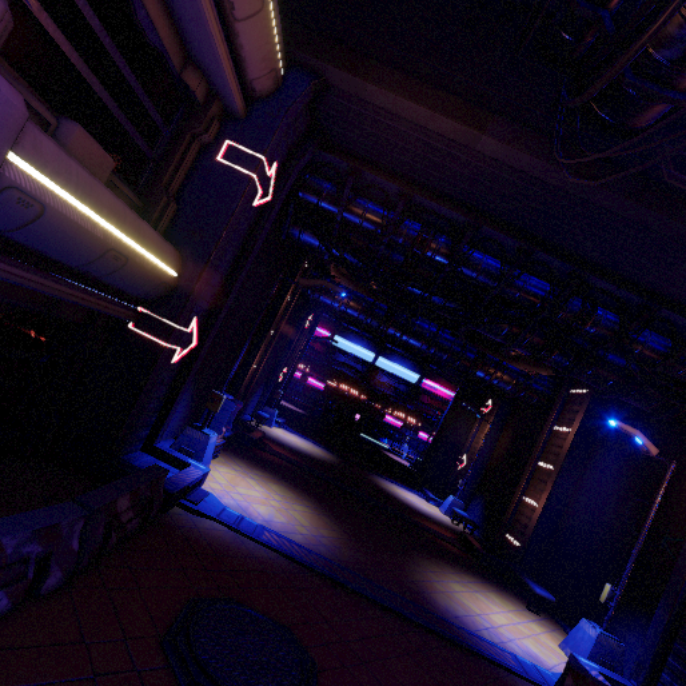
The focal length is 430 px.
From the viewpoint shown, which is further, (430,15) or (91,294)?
(430,15)

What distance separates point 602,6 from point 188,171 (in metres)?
7.95

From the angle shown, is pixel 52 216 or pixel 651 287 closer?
pixel 52 216

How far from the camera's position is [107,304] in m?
7.11

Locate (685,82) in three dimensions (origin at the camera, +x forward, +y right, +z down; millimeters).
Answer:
(7350, 5622, -4288)

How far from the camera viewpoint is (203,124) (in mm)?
8248

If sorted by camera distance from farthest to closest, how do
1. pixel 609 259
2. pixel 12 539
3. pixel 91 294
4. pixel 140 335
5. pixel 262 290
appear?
pixel 262 290, pixel 609 259, pixel 140 335, pixel 91 294, pixel 12 539

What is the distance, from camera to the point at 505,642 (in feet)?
32.8

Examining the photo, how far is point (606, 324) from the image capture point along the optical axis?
12.3 metres

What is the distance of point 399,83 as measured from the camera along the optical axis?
8.55 metres

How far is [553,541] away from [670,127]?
14.2 meters

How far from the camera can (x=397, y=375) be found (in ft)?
146

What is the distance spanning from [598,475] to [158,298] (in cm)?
1603

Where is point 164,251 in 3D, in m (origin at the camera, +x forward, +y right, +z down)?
(7.60, -3.21, -1.63)

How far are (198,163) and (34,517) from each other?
6.96 meters

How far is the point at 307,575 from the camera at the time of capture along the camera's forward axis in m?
8.40

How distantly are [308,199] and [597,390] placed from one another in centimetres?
1124

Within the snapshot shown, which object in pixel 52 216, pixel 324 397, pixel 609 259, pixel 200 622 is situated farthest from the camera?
pixel 324 397

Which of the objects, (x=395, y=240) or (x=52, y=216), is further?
(x=395, y=240)

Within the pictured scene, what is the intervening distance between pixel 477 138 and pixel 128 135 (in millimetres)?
6452

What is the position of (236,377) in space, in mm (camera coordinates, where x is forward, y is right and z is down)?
(16891, -4272, 1379)

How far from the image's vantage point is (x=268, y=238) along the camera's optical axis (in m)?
12.9

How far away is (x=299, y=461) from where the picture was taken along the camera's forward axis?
1892 cm
